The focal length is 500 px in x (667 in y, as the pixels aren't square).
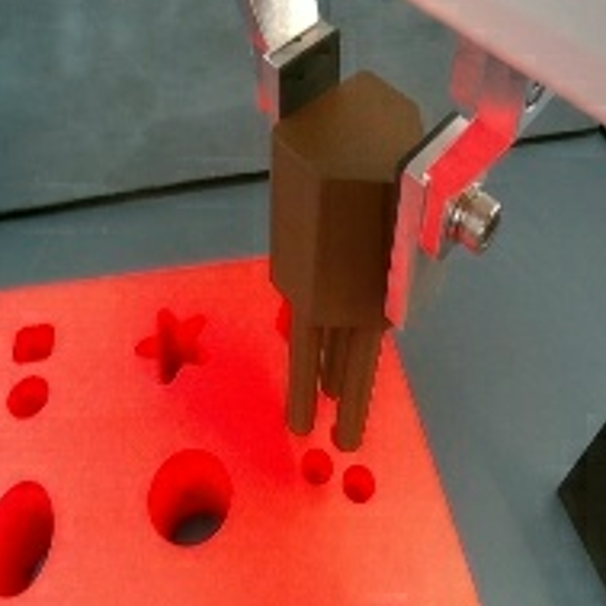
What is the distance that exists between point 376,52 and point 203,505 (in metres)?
0.306

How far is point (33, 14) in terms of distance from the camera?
355 mm

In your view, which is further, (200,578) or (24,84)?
(24,84)

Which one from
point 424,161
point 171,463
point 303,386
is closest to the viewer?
point 424,161

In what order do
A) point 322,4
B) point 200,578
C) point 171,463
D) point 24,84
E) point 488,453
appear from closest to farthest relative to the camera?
point 200,578, point 171,463, point 488,453, point 24,84, point 322,4

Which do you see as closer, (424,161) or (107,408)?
(424,161)

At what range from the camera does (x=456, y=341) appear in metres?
0.338

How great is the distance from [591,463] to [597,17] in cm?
24.1

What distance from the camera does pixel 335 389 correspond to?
185 millimetres

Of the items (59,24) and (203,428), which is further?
(59,24)

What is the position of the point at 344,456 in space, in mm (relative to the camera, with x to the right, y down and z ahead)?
(19, 53, 229)

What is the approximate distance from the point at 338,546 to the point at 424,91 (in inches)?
12.73

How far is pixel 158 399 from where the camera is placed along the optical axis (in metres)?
0.238

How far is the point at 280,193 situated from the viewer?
0.441 ft

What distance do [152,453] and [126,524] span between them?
0.026 metres

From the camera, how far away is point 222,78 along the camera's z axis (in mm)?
391

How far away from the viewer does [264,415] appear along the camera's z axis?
23.8 centimetres

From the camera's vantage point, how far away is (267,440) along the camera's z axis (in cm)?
23.1

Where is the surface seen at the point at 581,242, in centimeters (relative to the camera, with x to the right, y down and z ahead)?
(23.0, -3.8, 40.5)

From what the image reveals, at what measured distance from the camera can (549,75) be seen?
0.228 feet

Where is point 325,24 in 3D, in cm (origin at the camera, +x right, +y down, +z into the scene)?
(0.6, -5.7, 13.9)

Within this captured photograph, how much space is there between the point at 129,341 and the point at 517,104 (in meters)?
0.209

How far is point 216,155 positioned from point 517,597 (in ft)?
0.999
